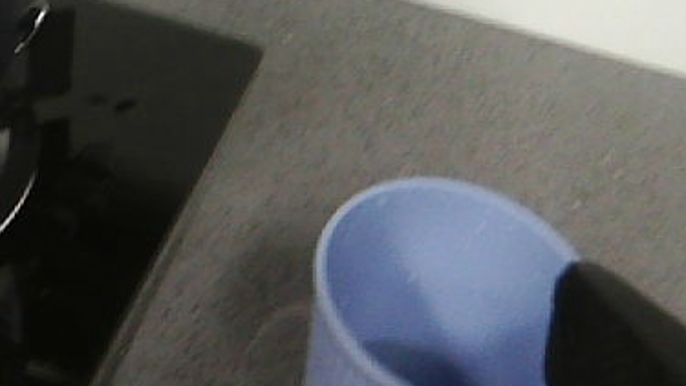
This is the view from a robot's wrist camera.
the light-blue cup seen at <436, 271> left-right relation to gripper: right
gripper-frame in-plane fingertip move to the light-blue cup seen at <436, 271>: right by 4.5 cm; down by 9.0 cm
